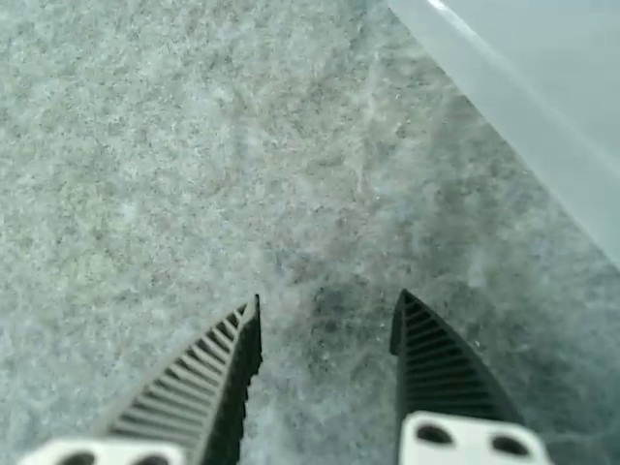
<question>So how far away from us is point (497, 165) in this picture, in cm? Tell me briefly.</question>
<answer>It's 13.9 cm away.</answer>
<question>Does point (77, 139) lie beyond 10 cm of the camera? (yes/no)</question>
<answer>yes</answer>
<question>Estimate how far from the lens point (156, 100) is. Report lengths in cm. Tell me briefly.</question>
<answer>Depth: 18.2 cm.</answer>
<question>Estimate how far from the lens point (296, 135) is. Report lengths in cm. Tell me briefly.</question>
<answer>Roughly 15.9 cm from the viewpoint.</answer>
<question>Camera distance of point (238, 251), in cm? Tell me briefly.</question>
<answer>About 15.8 cm from the camera.</answer>
